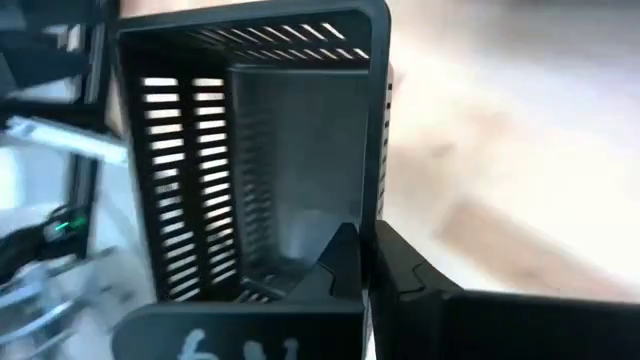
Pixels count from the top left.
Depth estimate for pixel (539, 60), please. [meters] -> 0.180 m
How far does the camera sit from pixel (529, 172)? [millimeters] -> 191 mm
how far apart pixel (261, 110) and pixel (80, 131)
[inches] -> 15.3 in
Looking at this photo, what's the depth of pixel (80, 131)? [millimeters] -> 425 mm
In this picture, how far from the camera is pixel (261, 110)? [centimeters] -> 16.7 cm
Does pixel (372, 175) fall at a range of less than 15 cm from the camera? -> yes
